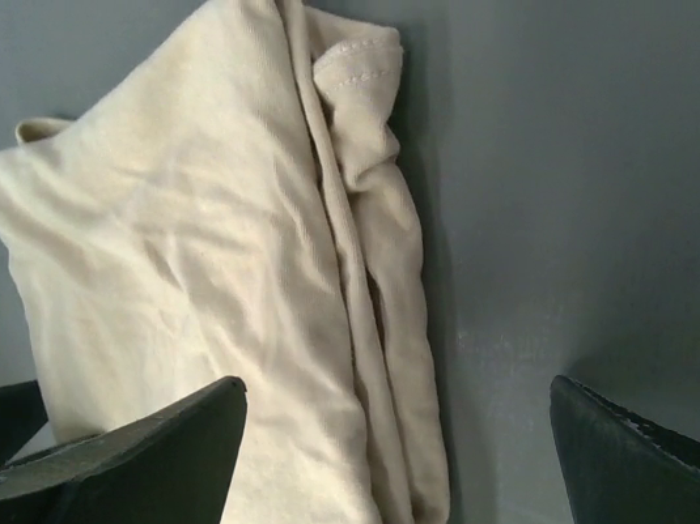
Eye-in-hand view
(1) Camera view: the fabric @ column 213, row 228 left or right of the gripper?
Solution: Left
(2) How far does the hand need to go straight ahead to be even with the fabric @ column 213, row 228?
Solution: 0.056 m
